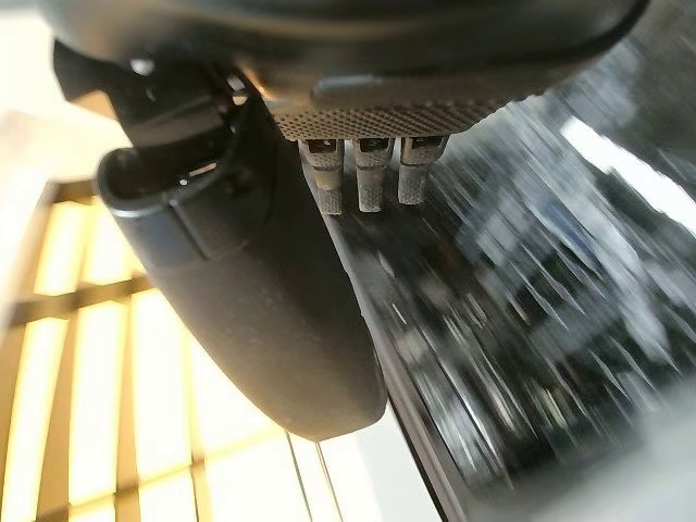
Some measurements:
The estimated depth of the spot at (294, 339) from the camera is 6.7 cm.
As the crow flies, the spot at (265, 59) to the spot at (238, 336) is 4.6 cm.
Measured from the camera, the spot at (351, 389) is 8.3 cm away.
The offset in depth of the spot at (334, 190) relative to the spot at (272, 22) is 10.8 cm.
The distance of the spot at (294, 339) from the spot at (497, 108) is about 6.0 cm.
In this image, the depth of the spot at (497, 108) is roughly 6.3 cm.
From where the picture was taken, the spot at (238, 336) is about 6.3 cm away.
The camera sees the spot at (265, 59) at a depth of 4.5 cm.
